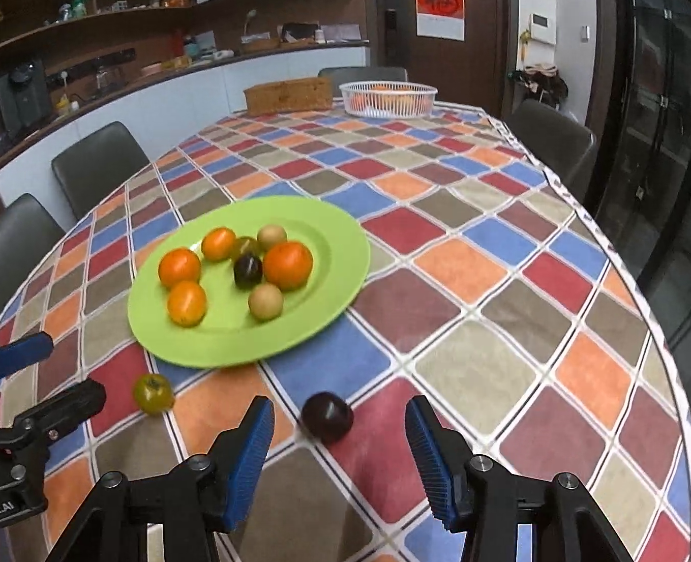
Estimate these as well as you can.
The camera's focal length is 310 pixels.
The spot at <386, 190> and the green tomato at <153, 393> are 13 inches apart.
From where the picture was taken, the green plate at <213, 344> is about 8 inches away.
The spot at <175, 81> and the green plate at <213, 344> sit about 64 inches from each other.
Measured point to point, the dark plum at <328, 418> and the brown woven box at <287, 96> are 36 inches apart.
The estimated depth of the white basket at <389, 98> from the camera is 25 inches.
From the lens, the dark plum at <328, 418> is about 6 inches away.
